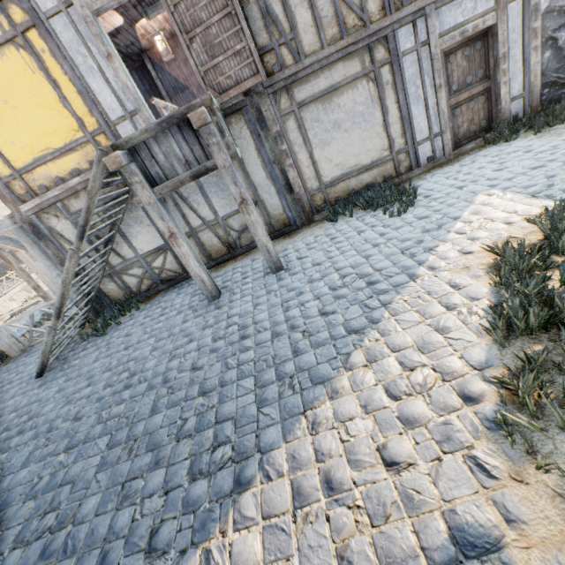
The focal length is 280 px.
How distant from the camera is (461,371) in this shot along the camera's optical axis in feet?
7.92

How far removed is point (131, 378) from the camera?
4488 millimetres

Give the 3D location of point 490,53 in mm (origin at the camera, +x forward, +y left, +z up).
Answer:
(5949, -4378, 4824)

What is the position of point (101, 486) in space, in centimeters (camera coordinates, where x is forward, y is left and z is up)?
(296, 189, -214)

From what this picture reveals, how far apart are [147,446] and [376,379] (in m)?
2.62

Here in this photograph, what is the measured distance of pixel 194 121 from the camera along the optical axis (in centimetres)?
395

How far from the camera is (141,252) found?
6922mm

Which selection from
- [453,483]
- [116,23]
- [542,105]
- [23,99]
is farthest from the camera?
[116,23]

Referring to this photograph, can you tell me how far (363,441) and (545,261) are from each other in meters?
2.60

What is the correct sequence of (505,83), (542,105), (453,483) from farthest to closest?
(542,105)
(505,83)
(453,483)

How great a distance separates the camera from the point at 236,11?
190 inches

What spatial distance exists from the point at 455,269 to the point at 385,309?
1022 millimetres

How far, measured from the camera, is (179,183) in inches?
181

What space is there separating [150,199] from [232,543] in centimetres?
453

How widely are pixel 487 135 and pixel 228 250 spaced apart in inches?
265

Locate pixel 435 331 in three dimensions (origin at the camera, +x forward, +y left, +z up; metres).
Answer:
(2.86, -1.55, -0.50)

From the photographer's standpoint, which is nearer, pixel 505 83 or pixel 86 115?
pixel 86 115

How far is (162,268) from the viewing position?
715 cm

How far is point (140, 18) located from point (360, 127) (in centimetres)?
650

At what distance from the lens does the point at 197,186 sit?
6383mm

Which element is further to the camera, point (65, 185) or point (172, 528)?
point (65, 185)

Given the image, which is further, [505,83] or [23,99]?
[505,83]

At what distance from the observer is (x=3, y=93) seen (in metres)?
5.30
